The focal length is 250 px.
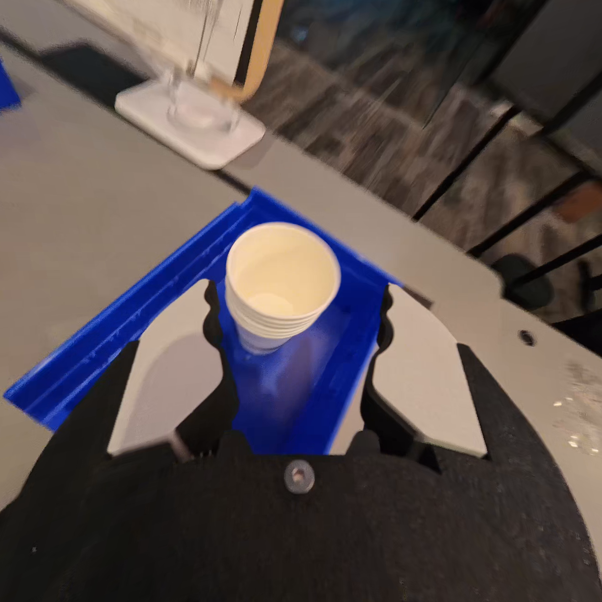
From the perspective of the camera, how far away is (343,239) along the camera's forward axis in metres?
0.443

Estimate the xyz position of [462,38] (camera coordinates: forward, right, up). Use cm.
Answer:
(385.8, 246.4, 401.2)

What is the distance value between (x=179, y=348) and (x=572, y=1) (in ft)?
3.117

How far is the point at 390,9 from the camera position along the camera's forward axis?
3.639 m

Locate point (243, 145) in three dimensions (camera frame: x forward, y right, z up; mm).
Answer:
(476, -108, 293)

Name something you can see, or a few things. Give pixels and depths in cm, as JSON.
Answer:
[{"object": "white stand", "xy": [192, 130], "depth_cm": 45.8}]

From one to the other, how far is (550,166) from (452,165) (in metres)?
1.393

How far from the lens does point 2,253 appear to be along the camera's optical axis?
29.8 centimetres

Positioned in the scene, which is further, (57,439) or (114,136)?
(114,136)

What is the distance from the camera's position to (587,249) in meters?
1.289

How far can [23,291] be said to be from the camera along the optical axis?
0.287m

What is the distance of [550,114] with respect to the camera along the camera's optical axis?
61.6 centimetres

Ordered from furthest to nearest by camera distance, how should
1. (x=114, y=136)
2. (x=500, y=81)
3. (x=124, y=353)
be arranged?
(x=500, y=81) > (x=114, y=136) > (x=124, y=353)

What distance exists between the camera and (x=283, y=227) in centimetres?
21.8

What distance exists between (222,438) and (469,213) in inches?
90.73

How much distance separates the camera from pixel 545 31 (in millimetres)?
548

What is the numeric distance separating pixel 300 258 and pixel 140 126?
0.443m

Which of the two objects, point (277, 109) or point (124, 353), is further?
point (277, 109)
